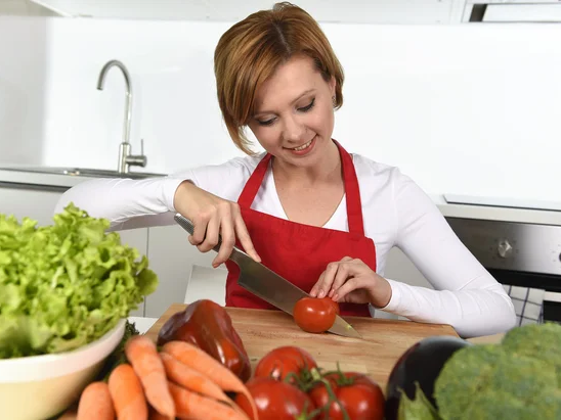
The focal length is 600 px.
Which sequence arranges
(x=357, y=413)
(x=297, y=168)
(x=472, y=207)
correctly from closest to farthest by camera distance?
(x=357, y=413), (x=297, y=168), (x=472, y=207)

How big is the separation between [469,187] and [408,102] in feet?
1.49

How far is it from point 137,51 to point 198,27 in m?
0.31

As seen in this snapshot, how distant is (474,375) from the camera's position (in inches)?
22.6

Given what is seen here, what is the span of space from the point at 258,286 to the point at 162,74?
6.16 ft

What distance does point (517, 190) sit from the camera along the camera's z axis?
102 inches

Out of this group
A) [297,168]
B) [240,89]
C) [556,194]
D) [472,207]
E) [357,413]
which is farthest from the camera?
[556,194]

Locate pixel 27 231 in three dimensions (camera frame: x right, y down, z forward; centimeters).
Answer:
(-31, 3, 73)

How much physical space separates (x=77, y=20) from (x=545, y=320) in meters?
2.43

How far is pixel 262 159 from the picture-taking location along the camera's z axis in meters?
1.62

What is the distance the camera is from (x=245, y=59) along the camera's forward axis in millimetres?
1335

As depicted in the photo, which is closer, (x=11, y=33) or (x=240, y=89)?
(x=240, y=89)

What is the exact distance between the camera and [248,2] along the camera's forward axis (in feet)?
7.93

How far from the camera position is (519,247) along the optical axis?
2.12 m

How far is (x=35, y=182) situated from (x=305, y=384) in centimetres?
191

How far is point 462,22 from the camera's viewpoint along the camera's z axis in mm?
2536

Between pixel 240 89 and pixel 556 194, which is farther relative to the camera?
pixel 556 194

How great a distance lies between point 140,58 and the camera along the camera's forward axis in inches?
111

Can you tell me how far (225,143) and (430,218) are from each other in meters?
1.48

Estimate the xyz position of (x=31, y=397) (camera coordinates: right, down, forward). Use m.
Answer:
(-0.28, 0.21, 0.67)

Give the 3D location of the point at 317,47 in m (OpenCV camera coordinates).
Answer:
(0.09, -0.37, 1.38)

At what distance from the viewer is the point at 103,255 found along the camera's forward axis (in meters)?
0.71

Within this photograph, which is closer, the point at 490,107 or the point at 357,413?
the point at 357,413
